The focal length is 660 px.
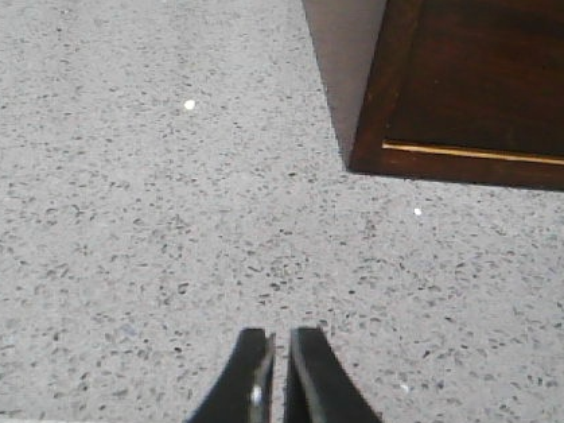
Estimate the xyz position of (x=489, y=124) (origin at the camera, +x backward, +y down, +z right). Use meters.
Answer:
(-0.238, -0.031, 0.075)

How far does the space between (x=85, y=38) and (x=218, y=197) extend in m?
0.133

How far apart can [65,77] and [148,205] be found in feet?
0.300

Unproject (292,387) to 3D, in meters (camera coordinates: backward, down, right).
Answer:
(-0.100, 0.026, 0.002)

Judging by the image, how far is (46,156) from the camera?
0.228 m

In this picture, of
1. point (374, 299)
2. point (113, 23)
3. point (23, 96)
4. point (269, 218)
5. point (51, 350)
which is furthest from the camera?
point (113, 23)

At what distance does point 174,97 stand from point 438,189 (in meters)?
0.113

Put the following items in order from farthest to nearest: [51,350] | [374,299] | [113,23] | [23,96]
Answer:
[113,23]
[23,96]
[374,299]
[51,350]

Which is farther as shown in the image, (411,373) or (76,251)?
(76,251)

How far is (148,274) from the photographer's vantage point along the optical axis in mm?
190

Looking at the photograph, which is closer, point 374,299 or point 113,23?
point 374,299

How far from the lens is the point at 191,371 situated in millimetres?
165

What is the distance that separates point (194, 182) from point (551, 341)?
0.399ft

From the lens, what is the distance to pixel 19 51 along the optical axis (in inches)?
11.28

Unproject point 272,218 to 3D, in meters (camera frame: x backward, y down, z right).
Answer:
(-0.216, 0.002, -0.003)

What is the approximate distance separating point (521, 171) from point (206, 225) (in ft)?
0.398

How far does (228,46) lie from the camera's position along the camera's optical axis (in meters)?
0.313

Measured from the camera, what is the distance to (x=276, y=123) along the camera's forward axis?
0.852ft

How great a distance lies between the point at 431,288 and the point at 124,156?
114 millimetres

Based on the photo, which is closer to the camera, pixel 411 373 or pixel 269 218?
pixel 411 373

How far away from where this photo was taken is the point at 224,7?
35.1 cm

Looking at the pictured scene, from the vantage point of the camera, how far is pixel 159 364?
6.52 inches

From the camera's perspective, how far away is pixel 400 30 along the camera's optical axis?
21.7cm
